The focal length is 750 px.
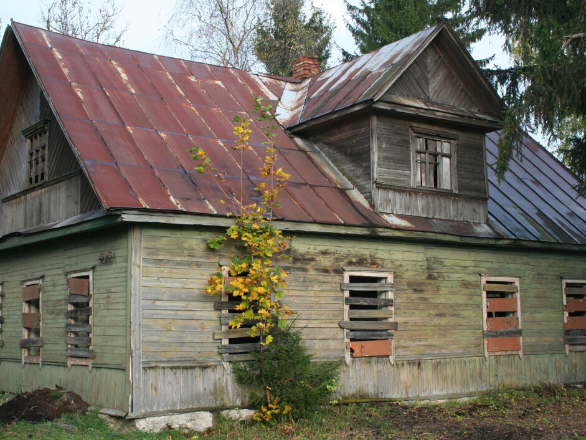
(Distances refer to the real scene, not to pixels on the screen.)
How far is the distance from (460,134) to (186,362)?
736cm

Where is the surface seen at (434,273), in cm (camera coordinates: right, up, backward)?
(261, -99, -1375)

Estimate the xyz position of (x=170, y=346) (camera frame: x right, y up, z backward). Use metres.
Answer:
(-1.74, -1.79, -10.68)

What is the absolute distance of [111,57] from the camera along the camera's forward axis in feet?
48.9

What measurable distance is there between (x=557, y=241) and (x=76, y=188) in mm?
9412

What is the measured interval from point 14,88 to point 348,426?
917 centimetres

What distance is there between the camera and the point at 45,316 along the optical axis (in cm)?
1305

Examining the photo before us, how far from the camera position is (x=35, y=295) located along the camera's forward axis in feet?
43.5

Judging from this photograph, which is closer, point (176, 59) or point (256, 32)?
point (176, 59)

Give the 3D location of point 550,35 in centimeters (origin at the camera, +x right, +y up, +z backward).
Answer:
(497, 354, -1439)

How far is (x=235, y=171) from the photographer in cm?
1248

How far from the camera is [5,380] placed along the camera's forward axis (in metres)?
14.5

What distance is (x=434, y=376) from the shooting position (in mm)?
13490

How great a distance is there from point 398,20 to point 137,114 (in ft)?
50.9

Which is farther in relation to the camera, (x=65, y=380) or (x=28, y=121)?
(x=28, y=121)

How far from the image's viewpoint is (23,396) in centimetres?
1118

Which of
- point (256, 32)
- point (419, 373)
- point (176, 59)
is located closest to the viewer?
point (419, 373)

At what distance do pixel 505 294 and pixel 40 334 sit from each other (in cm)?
897

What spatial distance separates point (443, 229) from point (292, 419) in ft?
15.8

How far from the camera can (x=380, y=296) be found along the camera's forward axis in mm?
13071

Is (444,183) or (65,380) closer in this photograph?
(65,380)

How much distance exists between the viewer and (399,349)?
13.1m

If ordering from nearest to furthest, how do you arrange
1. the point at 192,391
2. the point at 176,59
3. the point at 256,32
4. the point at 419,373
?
the point at 192,391 < the point at 419,373 < the point at 176,59 < the point at 256,32
